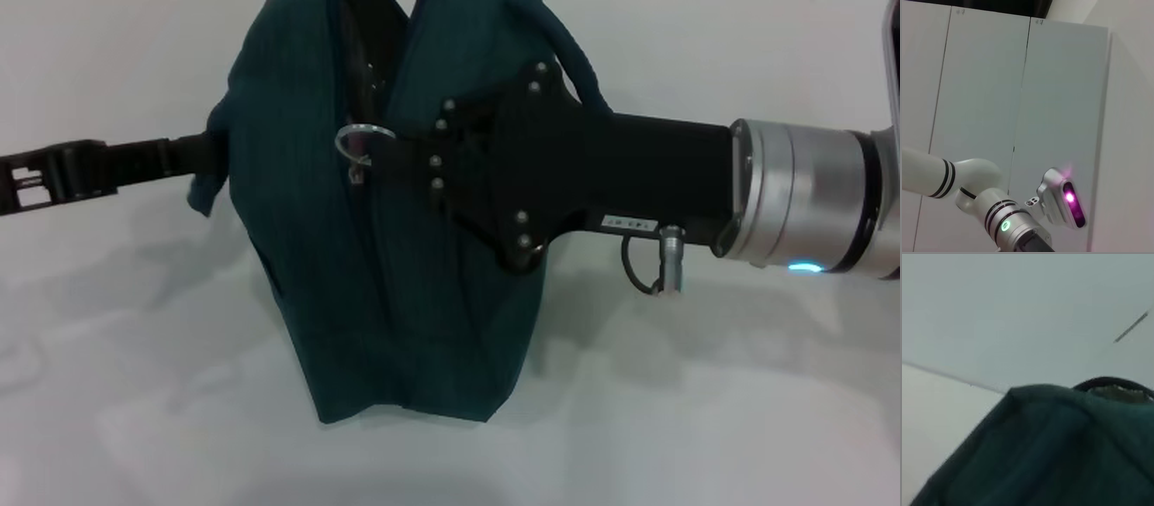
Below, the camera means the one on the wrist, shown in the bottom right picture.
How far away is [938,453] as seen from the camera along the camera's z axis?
56.1 cm

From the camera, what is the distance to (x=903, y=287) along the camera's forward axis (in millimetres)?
541

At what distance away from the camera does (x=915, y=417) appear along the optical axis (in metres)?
0.569

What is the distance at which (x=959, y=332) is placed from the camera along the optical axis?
0.616 m

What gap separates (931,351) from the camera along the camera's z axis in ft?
2.032

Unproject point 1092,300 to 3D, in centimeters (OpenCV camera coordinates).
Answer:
(5.8, -7.2, 68.0)

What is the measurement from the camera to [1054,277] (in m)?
0.620

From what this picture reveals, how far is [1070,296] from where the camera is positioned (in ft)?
2.155

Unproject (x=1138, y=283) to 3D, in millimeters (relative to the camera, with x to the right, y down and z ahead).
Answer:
(103, -90, 697)

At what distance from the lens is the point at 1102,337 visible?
0.744 metres

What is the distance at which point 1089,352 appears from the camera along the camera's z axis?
75.5 cm
